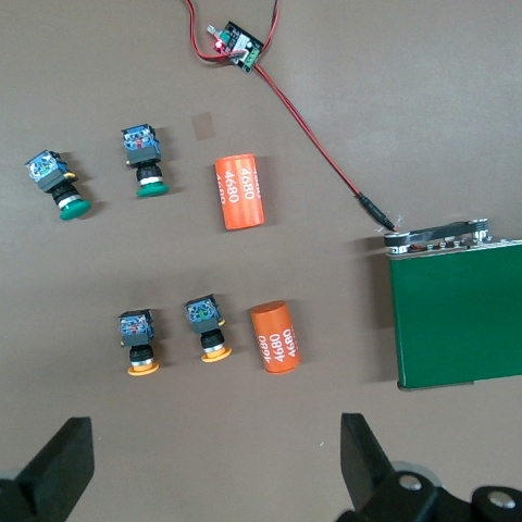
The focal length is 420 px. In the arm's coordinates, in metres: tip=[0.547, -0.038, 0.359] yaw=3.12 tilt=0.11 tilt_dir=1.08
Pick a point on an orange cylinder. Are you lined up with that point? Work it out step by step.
Orange cylinder: pixel (236, 171)
Going straight down, the gripper lands at: (252, 261)
Gap right in the picture ≈ -0.014 m
Gap up in the picture ≈ 0.109 m
Picture right, in the arm's axes = (cos(yaw), sin(yaw)) = (cos(3.12), sin(3.12)) = (-1.000, 0.022)
Picture up, in the arm's axes = (-sin(yaw), cos(yaw)) = (-0.022, -1.000)
Move = gap right × picture right + gap up × picture up = -0.014 × (-1.000, 0.022) + 0.109 × (-0.022, -1.000) = (0.012, -0.109) m
New position = tip + move = (0.547, -0.038) + (0.012, -0.109) = (0.559, -0.147) m
Length of the move = √(0.012² + (-0.109)²) = 0.110 m
Lined up (within 0.02 m)? 0.110 ≥ 0.02, so no
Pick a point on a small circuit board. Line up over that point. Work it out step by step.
Small circuit board: pixel (234, 40)
Going straight down, the gripper lands at: (252, 261)
Gap right in the picture ≈ -0.016 m
Gap up in the picture ≈ 0.255 m
Picture right, in the arm's axes = (cos(yaw), sin(yaw)) = (cos(3.12), sin(3.12)) = (-1.000, 0.022)
Picture up, in the arm's axes = (-sin(yaw), cos(yaw)) = (-0.022, -1.000)
Move = gap right × picture right + gap up × picture up = -0.016 × (-1.000, 0.022) + 0.255 × (-0.022, -1.000) = (0.010, -0.255) m
New position = tip + move = (0.547, -0.038) + (0.010, -0.255) = (0.557, -0.293) m
Length of the move = √(0.010² + (-0.255)²) = 0.255 m
Lined up to begin with (within 0.02 m)? 0.255 ≥ 0.02, so no
